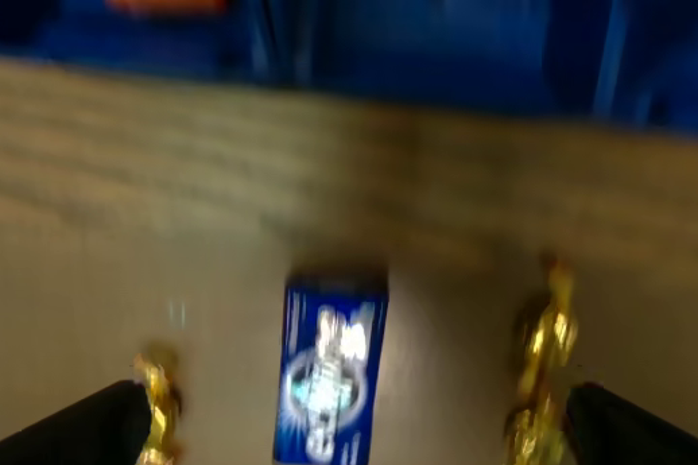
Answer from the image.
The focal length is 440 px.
Q1. To retreat from the blue tray at pixel (x=214, y=46), should a gripper at the image's centre head right or left in the picture?
A1. Right.

Q2. If this image were split down the middle into two tiles, which tile would lack the part of the blue tray at pixel (x=214, y=46), right or left?
A2. Right.

